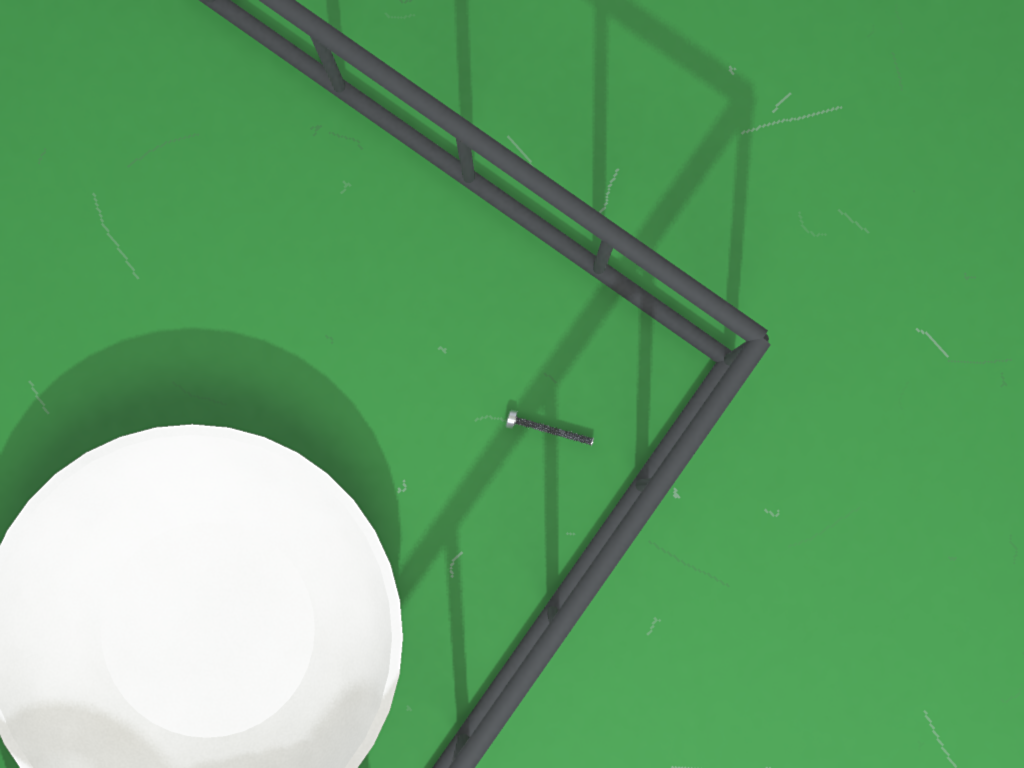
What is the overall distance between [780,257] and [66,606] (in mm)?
242

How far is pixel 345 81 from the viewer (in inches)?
23.90

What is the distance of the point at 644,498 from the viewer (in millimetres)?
517

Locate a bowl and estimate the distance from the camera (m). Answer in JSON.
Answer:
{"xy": [194, 611], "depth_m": 0.599}

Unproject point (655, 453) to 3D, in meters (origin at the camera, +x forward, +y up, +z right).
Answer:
(0.600, -0.021, 0.044)

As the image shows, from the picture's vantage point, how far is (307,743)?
0.58 meters

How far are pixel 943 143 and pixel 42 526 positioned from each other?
298mm

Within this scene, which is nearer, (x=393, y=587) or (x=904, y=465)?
(x=393, y=587)

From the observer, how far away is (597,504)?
1.984 ft

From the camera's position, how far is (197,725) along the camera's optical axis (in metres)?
0.60

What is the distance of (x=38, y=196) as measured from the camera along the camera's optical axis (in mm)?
611

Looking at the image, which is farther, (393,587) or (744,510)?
(744,510)

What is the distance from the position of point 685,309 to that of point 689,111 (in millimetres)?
62

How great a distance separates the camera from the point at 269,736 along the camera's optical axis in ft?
1.95

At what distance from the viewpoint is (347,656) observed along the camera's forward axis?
58.9 cm

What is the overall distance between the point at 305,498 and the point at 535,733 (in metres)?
0.10

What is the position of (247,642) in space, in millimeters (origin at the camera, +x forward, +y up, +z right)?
(599, -79, -81)
